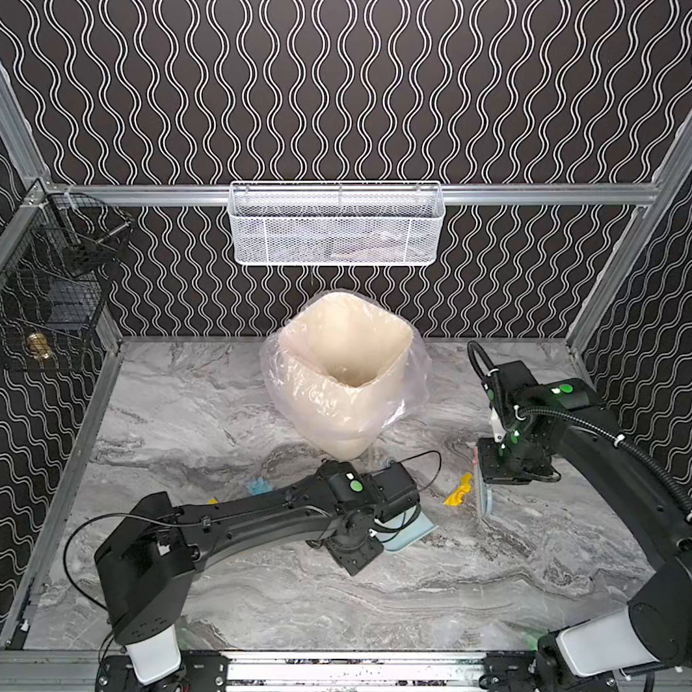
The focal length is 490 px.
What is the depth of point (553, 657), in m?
0.670
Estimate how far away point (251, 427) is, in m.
1.068
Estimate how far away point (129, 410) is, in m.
1.090
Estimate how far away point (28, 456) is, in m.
0.918
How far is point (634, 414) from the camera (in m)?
1.033
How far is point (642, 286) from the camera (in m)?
1.014
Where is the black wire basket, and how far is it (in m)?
(42, 298), 0.941 m
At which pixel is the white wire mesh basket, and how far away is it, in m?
(324, 224), 1.044 m
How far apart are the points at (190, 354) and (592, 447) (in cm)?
93.1
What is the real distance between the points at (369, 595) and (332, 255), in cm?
62.1
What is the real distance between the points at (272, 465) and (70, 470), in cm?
44.6
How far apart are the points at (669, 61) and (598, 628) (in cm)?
88.5
